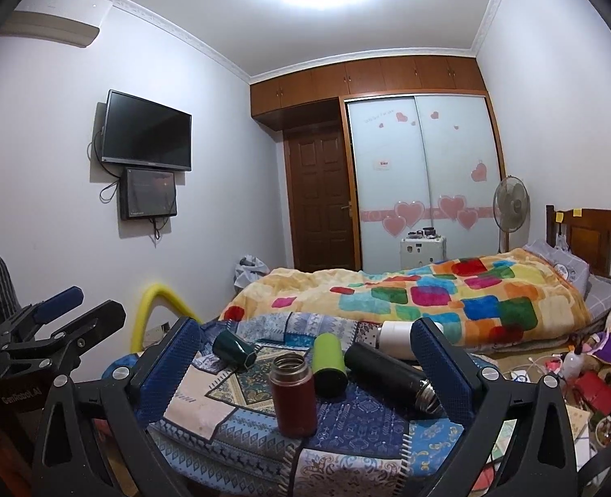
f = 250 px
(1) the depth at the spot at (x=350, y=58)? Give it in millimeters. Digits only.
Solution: 2010
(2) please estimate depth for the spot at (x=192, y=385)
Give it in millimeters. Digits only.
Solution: 422
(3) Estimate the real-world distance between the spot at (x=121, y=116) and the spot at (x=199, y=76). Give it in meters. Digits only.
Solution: 0.992
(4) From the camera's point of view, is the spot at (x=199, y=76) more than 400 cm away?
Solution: no
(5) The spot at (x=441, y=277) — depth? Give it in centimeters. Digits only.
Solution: 101.3
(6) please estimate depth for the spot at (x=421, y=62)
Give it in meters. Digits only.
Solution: 1.800
